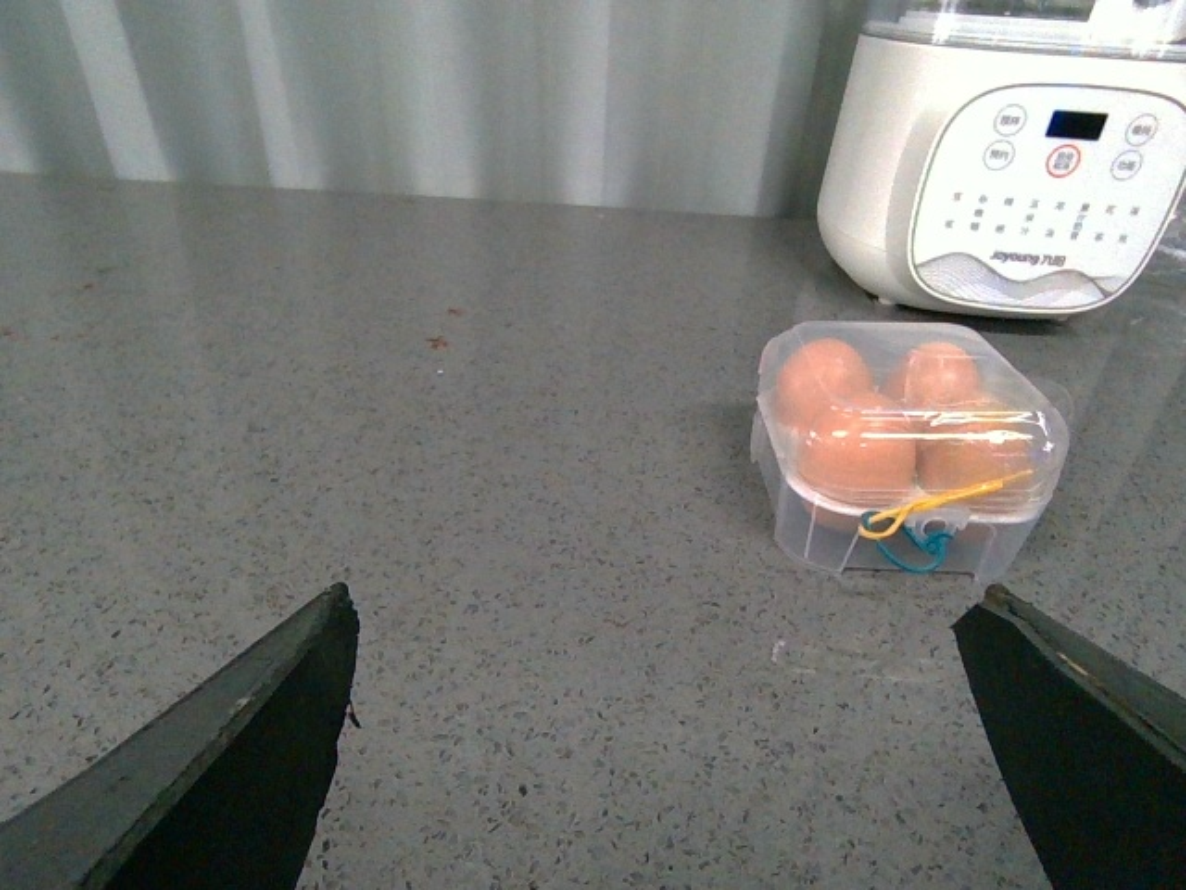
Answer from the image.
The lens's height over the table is 0.178 m.
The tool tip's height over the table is 0.106 m.
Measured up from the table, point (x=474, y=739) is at 0.000 m.
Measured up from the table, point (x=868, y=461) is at 0.047 m.
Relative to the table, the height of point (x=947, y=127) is 0.124 m.
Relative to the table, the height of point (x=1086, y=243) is 0.065 m.
